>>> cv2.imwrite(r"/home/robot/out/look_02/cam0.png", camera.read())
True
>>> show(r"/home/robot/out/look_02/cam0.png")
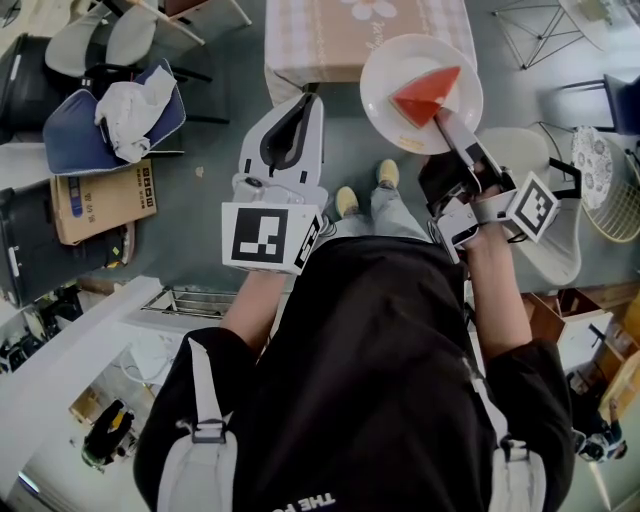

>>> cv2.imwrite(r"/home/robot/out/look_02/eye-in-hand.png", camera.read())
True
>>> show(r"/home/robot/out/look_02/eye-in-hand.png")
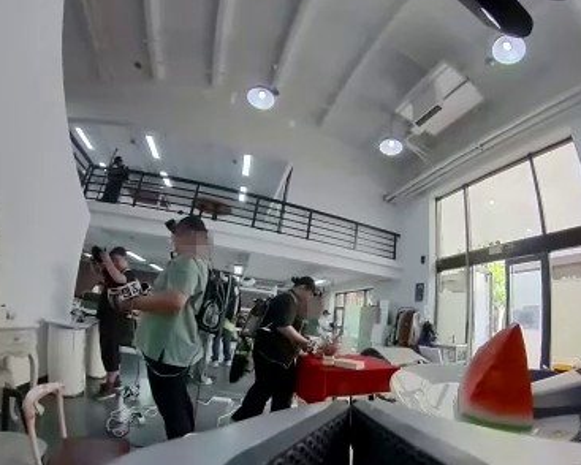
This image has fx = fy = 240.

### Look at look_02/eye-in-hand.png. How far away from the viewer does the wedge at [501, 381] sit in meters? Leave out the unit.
0.10

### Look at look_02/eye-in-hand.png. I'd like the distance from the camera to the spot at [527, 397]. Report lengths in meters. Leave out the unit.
0.08

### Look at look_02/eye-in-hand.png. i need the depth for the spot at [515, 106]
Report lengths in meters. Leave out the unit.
3.15

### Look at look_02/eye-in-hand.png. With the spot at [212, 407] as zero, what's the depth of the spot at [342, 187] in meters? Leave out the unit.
4.02

